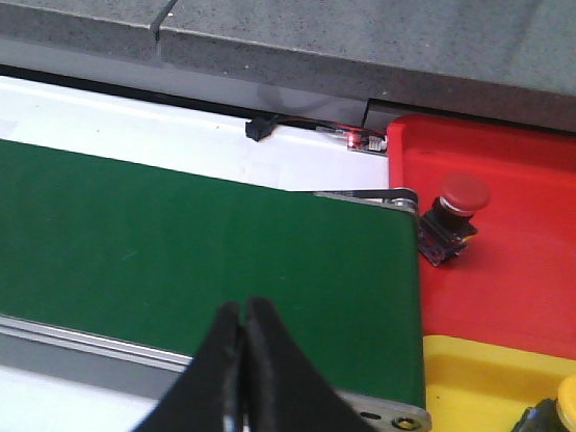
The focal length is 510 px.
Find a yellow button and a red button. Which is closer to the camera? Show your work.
Yellow button: pixel (568, 386), depth ≈ 29.0 cm
Red button: pixel (466, 192), depth ≈ 39.1 cm
Depths: 29.0 < 39.1
Answer: yellow button
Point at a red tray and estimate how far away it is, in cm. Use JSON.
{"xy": [507, 293], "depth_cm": 42.1}
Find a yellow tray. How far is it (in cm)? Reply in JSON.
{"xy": [482, 384], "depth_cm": 35.6}
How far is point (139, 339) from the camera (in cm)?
30.1
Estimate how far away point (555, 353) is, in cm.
35.4
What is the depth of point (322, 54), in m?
0.485
